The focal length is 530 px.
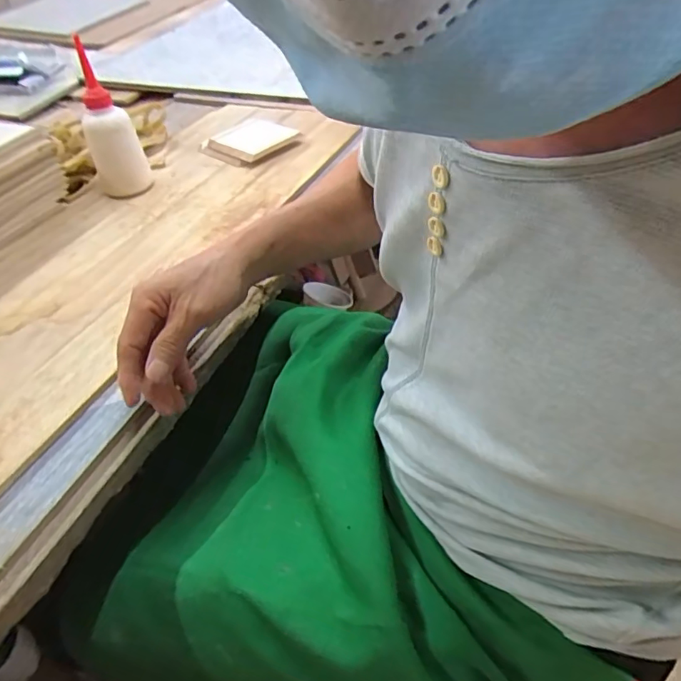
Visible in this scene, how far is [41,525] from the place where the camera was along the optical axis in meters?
0.357

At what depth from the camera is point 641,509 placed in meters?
0.194

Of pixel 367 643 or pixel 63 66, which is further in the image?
pixel 63 66

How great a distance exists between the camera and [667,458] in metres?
0.176

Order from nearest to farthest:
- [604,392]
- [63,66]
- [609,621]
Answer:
1. [604,392]
2. [609,621]
3. [63,66]

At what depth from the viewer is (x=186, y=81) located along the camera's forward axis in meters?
0.992

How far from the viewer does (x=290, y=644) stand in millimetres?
335

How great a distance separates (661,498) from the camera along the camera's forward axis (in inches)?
7.32

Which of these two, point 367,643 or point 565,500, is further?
point 367,643

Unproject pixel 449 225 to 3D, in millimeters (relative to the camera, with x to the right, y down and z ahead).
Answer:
(44, -46, 212)

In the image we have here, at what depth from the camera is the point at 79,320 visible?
494mm

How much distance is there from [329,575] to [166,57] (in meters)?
1.103

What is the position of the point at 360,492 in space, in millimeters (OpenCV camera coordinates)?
(14, 102, 354)

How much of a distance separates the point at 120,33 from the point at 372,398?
4.135 feet

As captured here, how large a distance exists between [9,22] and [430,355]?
1.545 meters

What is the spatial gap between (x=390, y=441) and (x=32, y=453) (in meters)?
0.264

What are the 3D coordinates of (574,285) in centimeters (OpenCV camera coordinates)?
(7.7, -1.8, 17.3)

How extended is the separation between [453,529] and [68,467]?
27.6 cm

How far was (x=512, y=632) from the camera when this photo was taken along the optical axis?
1.030 ft

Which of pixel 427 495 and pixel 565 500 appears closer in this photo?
pixel 565 500

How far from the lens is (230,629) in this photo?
0.363 meters

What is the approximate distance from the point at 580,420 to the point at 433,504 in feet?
0.488

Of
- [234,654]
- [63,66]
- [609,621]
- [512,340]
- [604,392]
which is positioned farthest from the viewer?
[63,66]
